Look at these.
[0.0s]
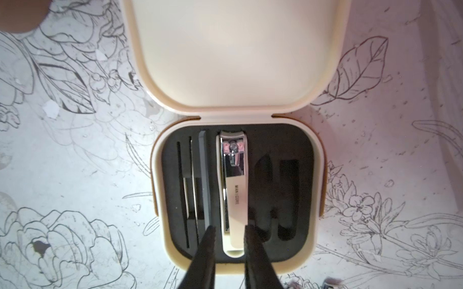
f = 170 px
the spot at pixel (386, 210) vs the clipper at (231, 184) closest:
The clipper at (231, 184).
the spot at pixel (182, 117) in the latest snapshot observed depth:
11.7 cm.
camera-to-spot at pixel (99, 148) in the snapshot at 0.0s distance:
12.4 cm.
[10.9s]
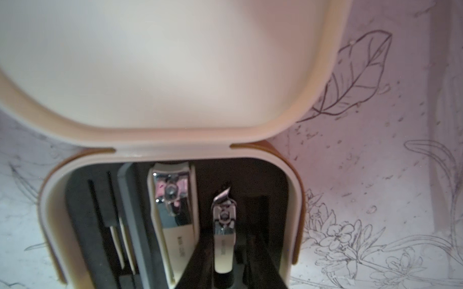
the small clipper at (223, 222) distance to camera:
8.2 cm.
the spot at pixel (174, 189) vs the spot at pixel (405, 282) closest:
The spot at pixel (174, 189).
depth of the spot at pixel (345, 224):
11.2 cm.
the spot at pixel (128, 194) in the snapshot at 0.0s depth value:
13.2 cm.
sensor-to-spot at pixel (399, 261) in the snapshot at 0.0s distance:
14.4 cm.
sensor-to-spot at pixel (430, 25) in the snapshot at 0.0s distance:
10.2 cm.
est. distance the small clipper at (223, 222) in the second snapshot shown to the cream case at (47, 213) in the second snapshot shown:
6.9 cm.
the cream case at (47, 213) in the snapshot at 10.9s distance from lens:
6.5 cm.
